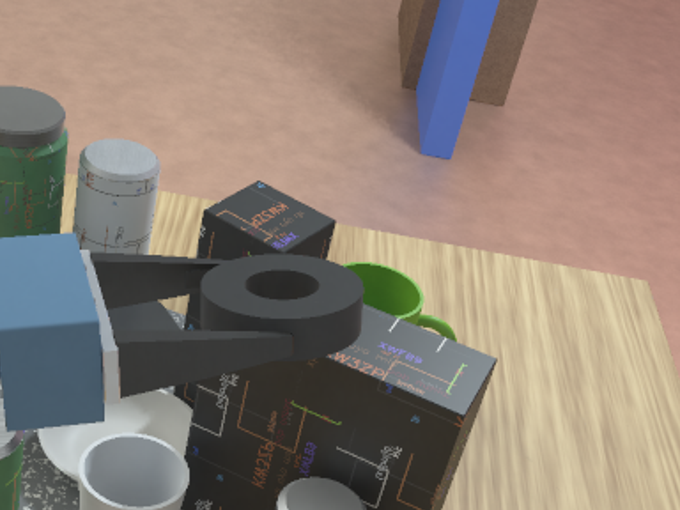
The photo places the box at column 344, row 434 at a depth of 70.4 centimetres.
The depth of the can at column 115, row 197 exceeds that of the spot at pixel column 199, row 440 by 22.7 centimetres.
In camera coordinates, the spot at pixel column 277, row 273 has a depth of 53.7 centimetres.
Of the spot at pixel column 581, row 360 and the spot at pixel column 139, row 406, the camera is farther from the spot at pixel column 581, row 360.
In camera coordinates, the spot at pixel column 179, row 216 has a depth of 117.1 centimetres.
The depth of the spot at pixel column 457, row 43 is 265.2 centimetres.
